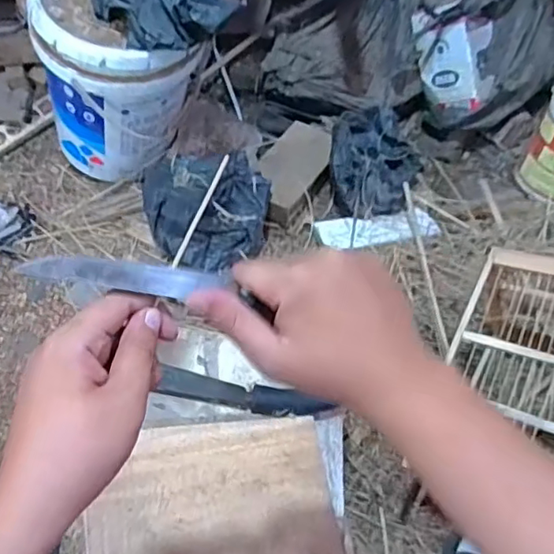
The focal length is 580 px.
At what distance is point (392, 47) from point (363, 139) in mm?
261

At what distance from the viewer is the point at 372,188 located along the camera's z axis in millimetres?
1162

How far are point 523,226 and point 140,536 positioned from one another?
861 mm

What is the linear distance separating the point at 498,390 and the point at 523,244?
266mm

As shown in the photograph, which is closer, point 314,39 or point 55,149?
point 55,149

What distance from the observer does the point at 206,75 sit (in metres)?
1.393

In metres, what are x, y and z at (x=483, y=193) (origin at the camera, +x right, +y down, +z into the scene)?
(0.384, -0.156, 1.192)

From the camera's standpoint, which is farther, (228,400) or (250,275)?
(228,400)

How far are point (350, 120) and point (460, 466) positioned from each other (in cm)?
98.0

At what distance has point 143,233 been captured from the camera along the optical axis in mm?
1115

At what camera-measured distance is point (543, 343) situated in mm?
800

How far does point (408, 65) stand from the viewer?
50.88 inches

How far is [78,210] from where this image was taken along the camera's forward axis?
45.19 inches

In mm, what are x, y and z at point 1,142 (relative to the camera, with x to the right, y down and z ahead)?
(-602, -294, 1206)

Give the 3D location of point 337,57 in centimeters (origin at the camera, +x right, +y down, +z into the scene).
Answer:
(12.2, -47.4, 132.7)

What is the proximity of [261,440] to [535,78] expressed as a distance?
40.23 inches

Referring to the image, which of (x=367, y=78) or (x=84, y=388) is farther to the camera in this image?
(x=367, y=78)

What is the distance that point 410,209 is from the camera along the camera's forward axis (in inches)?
44.73

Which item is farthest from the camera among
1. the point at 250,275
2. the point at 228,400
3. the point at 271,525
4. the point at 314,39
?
the point at 314,39

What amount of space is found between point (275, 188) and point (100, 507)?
0.707 meters

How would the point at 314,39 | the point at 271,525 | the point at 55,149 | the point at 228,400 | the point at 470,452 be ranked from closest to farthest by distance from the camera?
1. the point at 470,452
2. the point at 271,525
3. the point at 228,400
4. the point at 55,149
5. the point at 314,39

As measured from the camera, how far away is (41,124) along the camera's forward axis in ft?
4.018

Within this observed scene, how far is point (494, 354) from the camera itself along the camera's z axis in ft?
3.236
